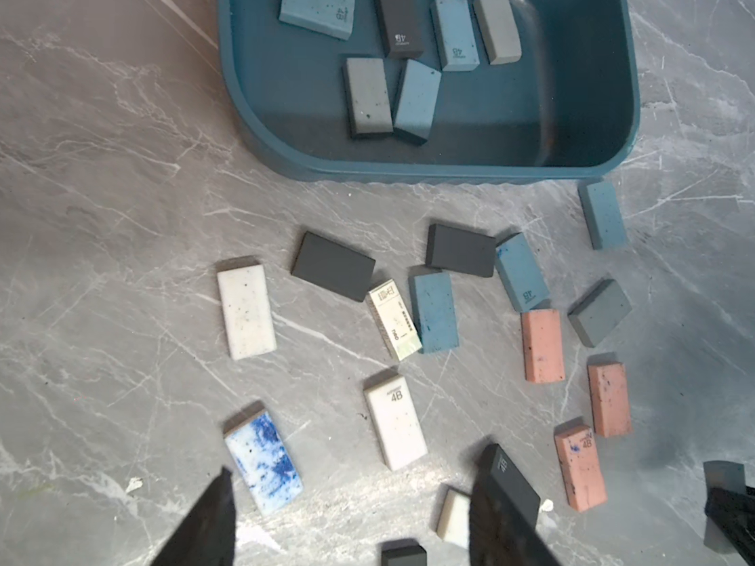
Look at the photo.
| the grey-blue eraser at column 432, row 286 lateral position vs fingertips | Right 5 cm |
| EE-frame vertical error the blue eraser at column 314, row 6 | Up 8 cm |
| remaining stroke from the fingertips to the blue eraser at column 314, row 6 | 24 cm |
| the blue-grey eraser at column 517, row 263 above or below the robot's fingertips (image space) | Above |
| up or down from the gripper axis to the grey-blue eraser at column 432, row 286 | Down |
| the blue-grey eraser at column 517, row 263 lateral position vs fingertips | Right 11 cm |
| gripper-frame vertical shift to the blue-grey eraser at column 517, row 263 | Down 6 cm |
